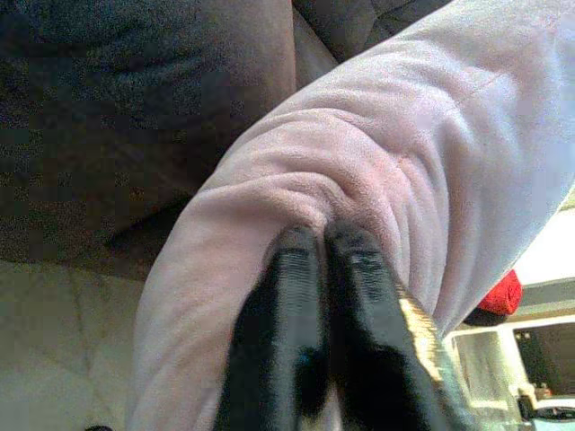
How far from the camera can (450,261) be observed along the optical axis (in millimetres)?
136

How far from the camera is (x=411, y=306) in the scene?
0.06 metres

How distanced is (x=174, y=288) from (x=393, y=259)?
0.227 feet

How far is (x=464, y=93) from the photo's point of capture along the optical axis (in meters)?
0.13

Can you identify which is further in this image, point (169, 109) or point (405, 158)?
point (169, 109)

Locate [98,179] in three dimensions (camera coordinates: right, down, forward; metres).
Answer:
(-0.150, -0.027, 0.287)

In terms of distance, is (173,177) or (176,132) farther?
(173,177)

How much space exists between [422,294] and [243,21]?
0.16m

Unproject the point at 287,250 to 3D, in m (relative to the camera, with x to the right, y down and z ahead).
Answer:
(0.000, 0.008, 0.077)

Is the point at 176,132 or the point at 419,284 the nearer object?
the point at 419,284

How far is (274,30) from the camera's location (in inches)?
8.85

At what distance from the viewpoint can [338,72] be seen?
0.577 ft

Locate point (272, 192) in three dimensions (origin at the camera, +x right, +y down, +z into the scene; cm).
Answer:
(-0.5, -0.6, 10.9)

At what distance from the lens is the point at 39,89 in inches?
6.99

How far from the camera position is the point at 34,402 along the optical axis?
1.826ft

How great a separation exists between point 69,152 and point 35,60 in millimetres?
97

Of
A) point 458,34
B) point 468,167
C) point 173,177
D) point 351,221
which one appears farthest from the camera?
point 173,177

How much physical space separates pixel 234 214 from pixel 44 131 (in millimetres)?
176

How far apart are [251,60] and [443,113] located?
0.12 m

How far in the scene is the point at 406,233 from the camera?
11.1 centimetres

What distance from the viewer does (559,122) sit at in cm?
14.1

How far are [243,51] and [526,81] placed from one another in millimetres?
138

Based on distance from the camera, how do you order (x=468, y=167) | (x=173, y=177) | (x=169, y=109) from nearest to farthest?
(x=468, y=167) < (x=169, y=109) < (x=173, y=177)
